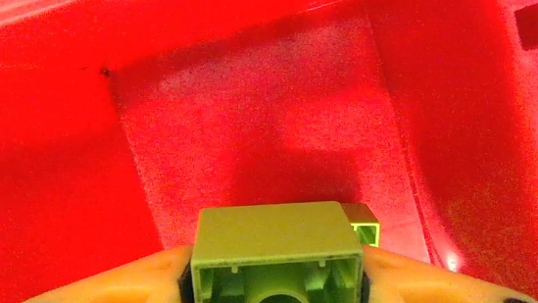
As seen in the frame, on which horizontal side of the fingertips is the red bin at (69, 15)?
left
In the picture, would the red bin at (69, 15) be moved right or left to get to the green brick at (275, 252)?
right
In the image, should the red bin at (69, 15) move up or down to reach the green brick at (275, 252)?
down
